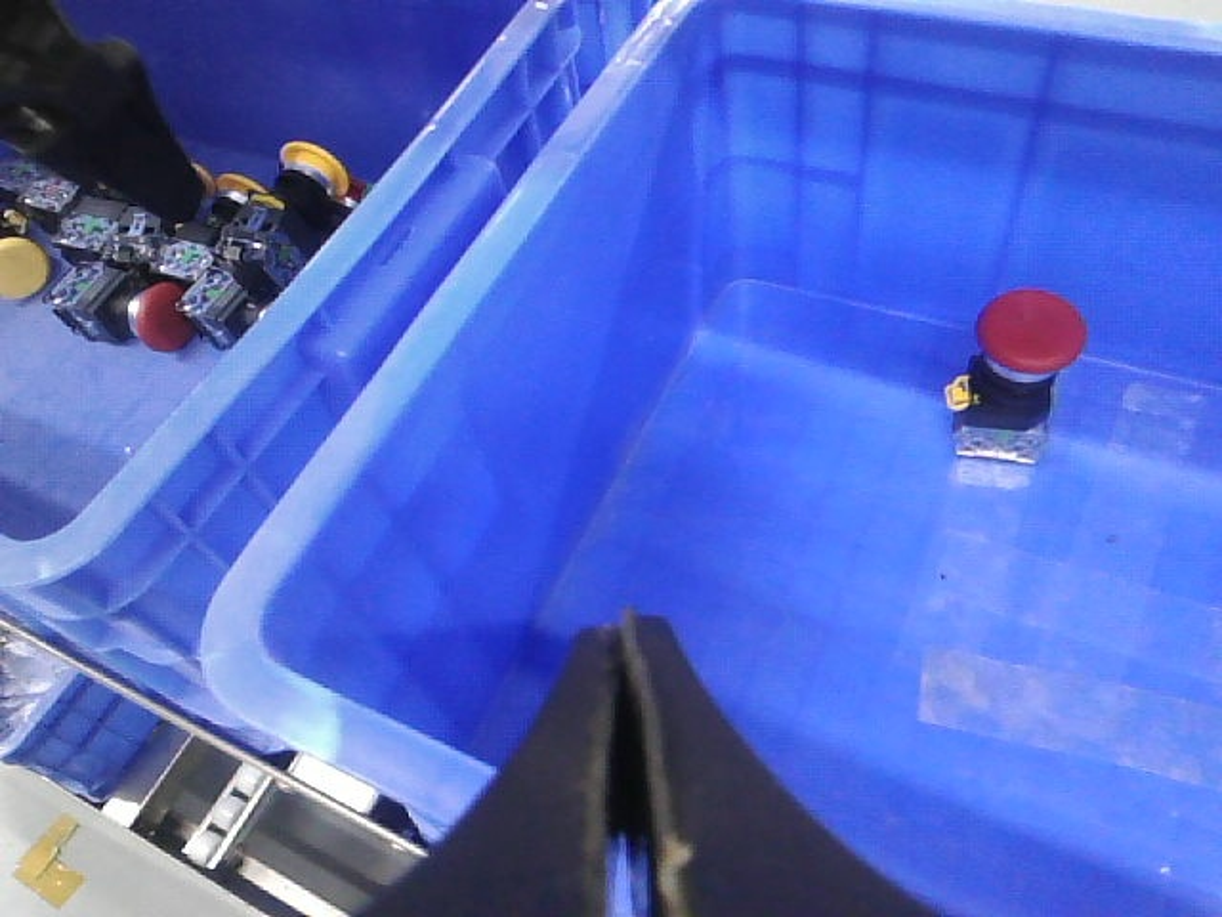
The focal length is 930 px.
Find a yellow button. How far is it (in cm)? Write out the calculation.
Position in the image: (23, 262)
Opposite edges: (25, 239), (25, 297)
Span in pixels = 297 − 239 = 58 px
Real span ≈ 3.3 cm
Depth = focal length × real span ÷ span in pixels = 930 × 3.3 ÷ 58 = 52.9 cm
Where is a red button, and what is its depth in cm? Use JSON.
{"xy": [1033, 333], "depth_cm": 34.2}
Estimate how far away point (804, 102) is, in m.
0.378
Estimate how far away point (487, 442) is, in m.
0.309
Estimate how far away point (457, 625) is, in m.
0.326
